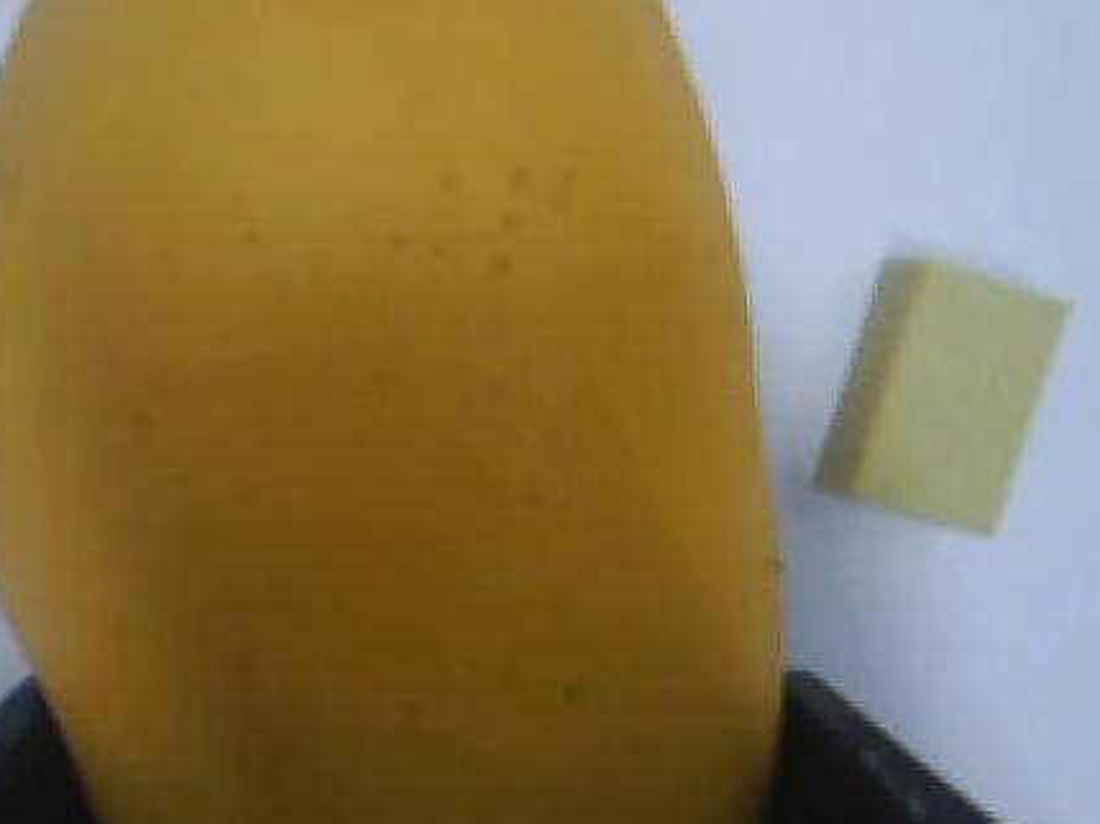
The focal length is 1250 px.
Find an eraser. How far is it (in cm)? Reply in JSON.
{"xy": [945, 392], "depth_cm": 16.4}
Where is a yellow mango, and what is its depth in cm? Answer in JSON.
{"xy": [356, 443], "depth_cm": 7.5}
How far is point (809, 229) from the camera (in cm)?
17.0
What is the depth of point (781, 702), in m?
0.108
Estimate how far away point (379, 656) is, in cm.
7.9
